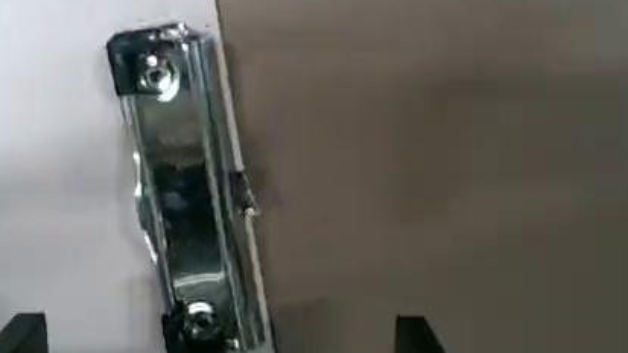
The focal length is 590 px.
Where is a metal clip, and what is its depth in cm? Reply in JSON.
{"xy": [195, 204], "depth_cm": 15.6}
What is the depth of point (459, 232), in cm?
16.6
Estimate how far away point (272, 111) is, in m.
0.163
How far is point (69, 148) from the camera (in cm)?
16.7
